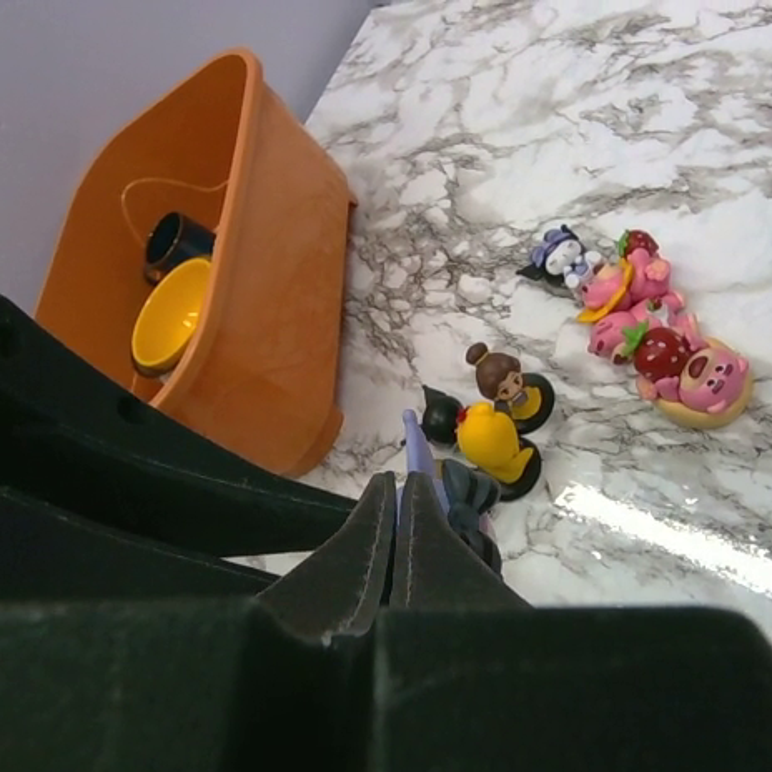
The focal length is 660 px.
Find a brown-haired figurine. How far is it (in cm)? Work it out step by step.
Position in the image: (519, 395)
Opposite edges: (474, 345), (546, 420)
Size in the image = sqrt((546 - 474)^2 + (420 - 345)^2) = 104 px
True size: about 7.4 cm
Distance from the camera = focal length * true size / size in the image = 660 * 7.4 / 104 = 47.0 cm
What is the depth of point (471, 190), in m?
0.583
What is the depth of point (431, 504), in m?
0.122
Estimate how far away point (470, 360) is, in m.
0.432
